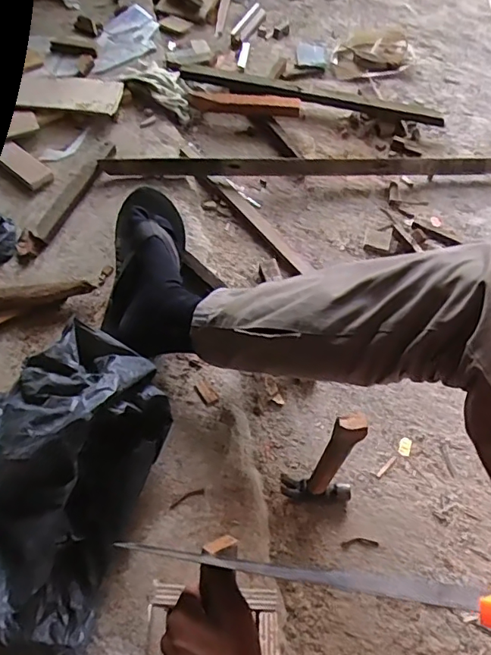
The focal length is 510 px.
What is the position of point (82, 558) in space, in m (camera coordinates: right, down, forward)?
(-0.189, 0.268, 0.593)

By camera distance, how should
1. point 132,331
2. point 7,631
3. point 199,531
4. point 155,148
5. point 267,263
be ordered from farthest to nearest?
point 155,148, point 267,263, point 132,331, point 199,531, point 7,631

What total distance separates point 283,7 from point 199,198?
2.518ft

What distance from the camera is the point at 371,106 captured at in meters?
1.100

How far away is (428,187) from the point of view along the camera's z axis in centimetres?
101.2

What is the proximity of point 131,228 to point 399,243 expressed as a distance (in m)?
0.476

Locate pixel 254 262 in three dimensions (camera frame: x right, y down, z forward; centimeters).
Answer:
(1.5, -11.4, 90.2)

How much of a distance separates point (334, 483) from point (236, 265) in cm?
40.6

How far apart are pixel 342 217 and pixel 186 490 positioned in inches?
22.96

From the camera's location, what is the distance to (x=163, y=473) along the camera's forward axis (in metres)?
0.662

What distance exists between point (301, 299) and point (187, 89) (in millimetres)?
748

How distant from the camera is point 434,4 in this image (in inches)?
56.24

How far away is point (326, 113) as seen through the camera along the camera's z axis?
1111 mm

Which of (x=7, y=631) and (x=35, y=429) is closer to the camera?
(x=7, y=631)

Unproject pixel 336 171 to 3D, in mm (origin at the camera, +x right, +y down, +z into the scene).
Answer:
(181, -309, 1013)

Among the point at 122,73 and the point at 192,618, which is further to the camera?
the point at 122,73

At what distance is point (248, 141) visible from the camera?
1091 mm

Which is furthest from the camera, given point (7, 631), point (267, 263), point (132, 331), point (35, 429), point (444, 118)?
point (444, 118)

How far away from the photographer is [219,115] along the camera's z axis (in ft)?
3.621

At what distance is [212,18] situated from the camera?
4.423 ft

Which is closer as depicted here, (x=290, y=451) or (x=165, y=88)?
(x=290, y=451)

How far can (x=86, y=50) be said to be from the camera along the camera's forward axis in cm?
118.6

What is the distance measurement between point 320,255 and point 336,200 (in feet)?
0.476
